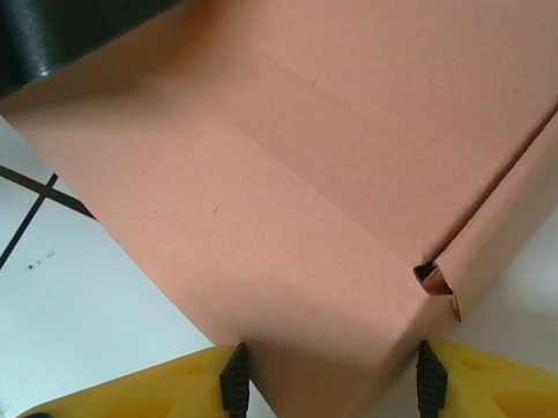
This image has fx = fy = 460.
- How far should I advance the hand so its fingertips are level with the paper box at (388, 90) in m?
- 0.027 meters
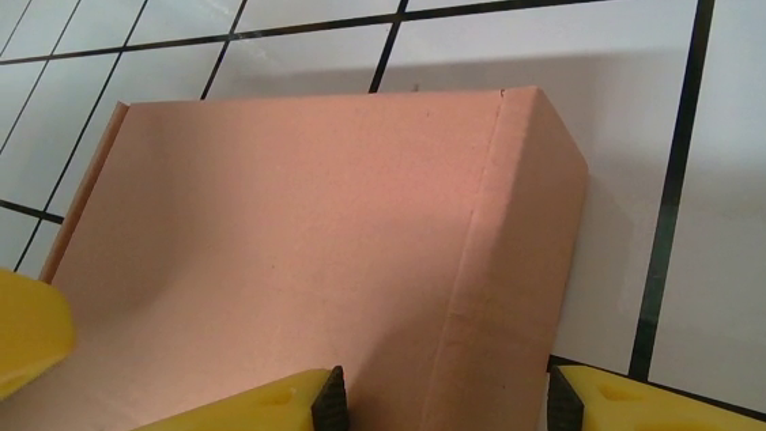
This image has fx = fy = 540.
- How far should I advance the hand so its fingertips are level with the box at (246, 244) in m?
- 0.038 meters
